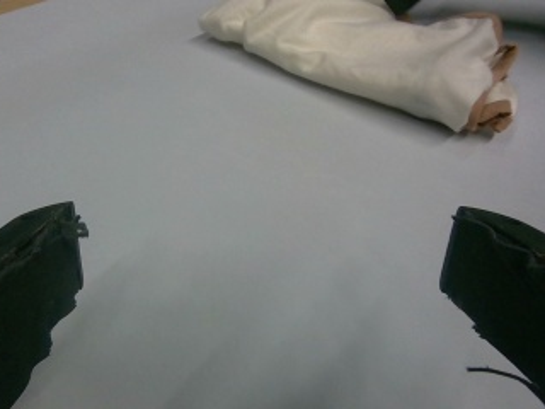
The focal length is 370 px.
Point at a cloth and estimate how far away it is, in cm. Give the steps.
Pixel: (377, 58)
Edge pixels: (241, 45), (507, 76)
Apparent size = √((507 - 241)² + (76 - 45)²) = 268 px
Real size ≈ 18.0 cm
Distance = focal length × real size / apparent size = 370 × 18.0 / 268 = 24.9 cm
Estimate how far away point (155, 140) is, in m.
0.22
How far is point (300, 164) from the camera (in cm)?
20.5
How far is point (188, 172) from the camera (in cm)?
19.9
